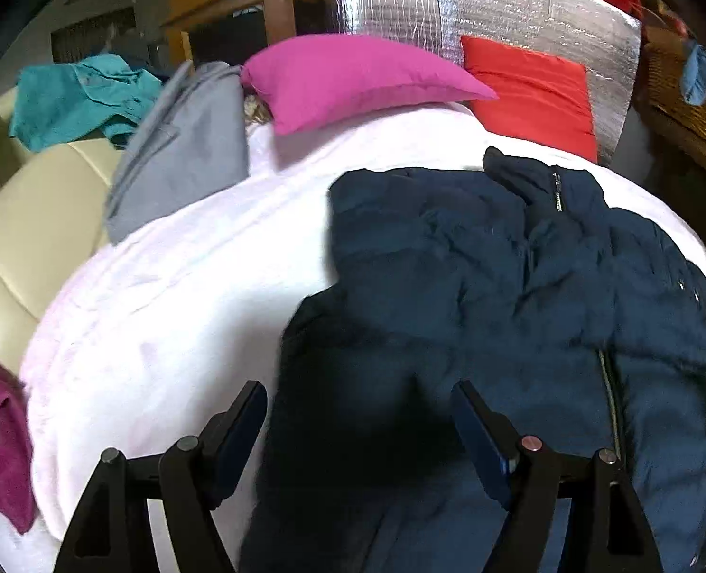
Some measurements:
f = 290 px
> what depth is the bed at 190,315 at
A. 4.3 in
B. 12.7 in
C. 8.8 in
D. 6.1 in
C
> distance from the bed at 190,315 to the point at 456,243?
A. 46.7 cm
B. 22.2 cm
B
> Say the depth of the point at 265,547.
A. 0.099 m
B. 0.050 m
A
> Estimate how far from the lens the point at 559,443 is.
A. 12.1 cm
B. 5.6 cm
A
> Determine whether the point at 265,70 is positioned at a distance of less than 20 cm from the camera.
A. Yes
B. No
B
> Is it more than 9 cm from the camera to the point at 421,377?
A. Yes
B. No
A
